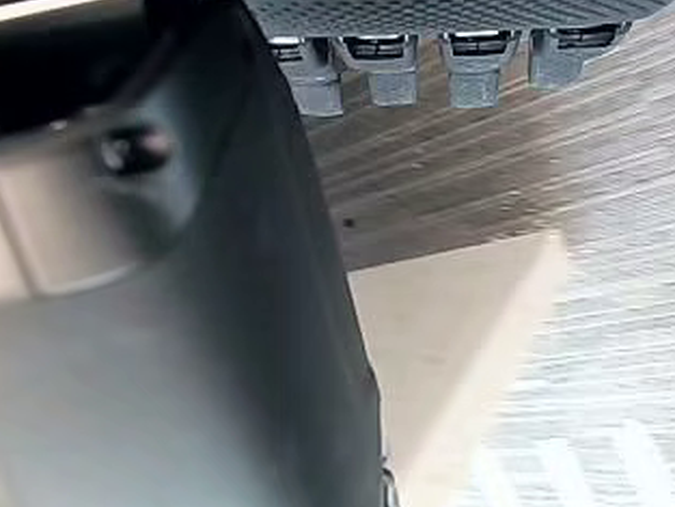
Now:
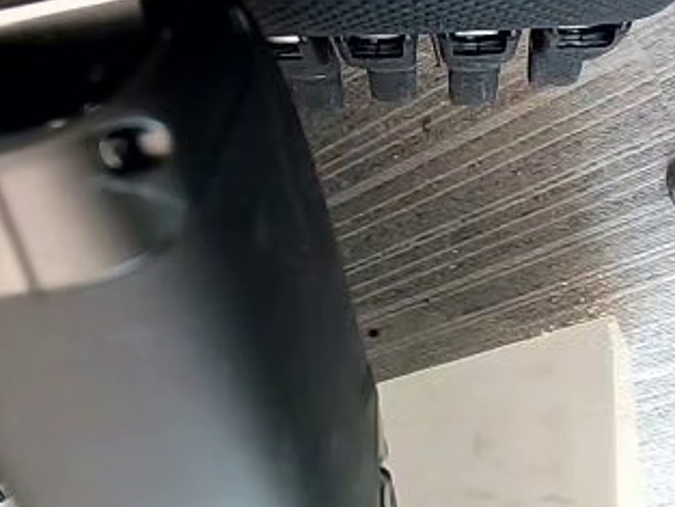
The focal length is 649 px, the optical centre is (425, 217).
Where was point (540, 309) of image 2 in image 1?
[492, 216]
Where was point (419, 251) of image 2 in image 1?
[388, 147]
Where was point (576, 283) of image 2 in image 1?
[527, 193]
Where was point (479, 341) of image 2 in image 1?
[437, 241]
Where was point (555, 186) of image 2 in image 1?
[509, 94]
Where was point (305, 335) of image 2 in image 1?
on the gripper
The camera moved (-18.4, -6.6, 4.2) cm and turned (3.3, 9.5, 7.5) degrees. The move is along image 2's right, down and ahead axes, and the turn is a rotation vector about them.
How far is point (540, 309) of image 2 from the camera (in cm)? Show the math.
In image 1: (492, 216)
Lens distortion: small
Without the rotation = (492, 216) rotated by (-3.3, -9.5, -7.5) degrees = (386, 252)
Disparity in x = 386 − 540 = -154 px
Pixels from centre = 386 − 425 = -39 px
Depth = (focal length × move right − pixels from centre × move ahead) ÷ disparity = (649 × (-18.4) − (-39) × 4.2) ÷ (-154) = (-11941.6 − (-163.8)) ÷ (-154) = -11777.8 ÷ (-154) = 76.5 cm
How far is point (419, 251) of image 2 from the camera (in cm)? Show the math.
In image 1: (388, 147)
Lens distortion: small
Without the rotation = (388, 147) rotated by (-3.3, -9.5, -7.5) degrees = (272, 196)
Disparity in x = 272 − 419 = -147 px
Pixels from centre = 272 − 425 = -153 px
Depth = (focal length × move right − pixels from centre × move ahead) ÷ disparity = (649 × (-18.4) − (-153) × 4.2) ÷ (-147) = (-11941.6 − (-642.6)) ÷ (-147) = -11299 ÷ (-147) = 76.9 cm
